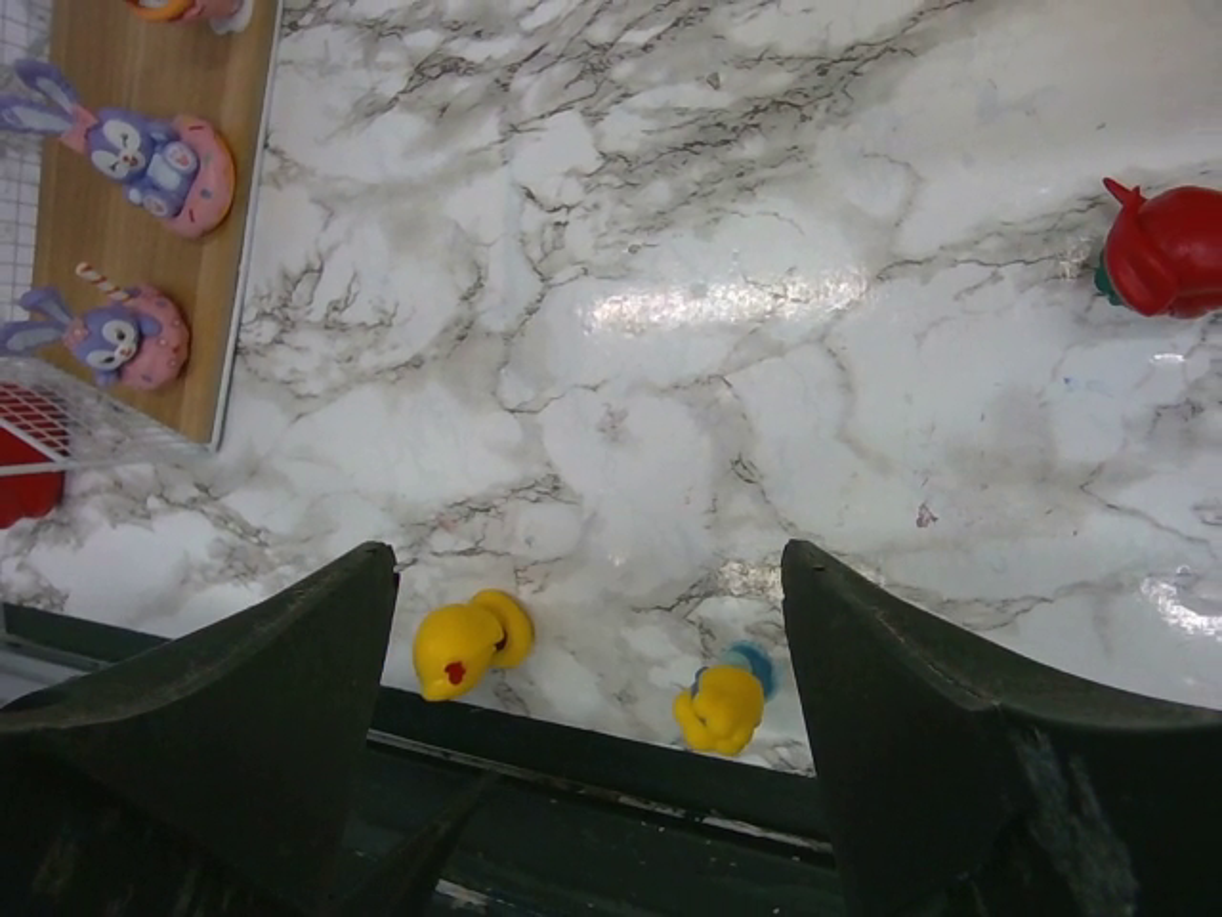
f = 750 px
- Does the small yellow duck toy at <482, 635> fit in 7 centimetres of space side to side? Reply YES or NO.
= YES
- What's the biggest dimension of the small yellow duck toy at <482, 635>? (in cm)
= 5.5
- Where along the depth axis is the small yellow duck toy at <482, 635>, counting from the camera? (in cm)
= 32.2
- Give an estimate of the distance between the small red toy at <1159, 266> and the small yellow duck toy at <482, 635>. (in cm)
= 26.8
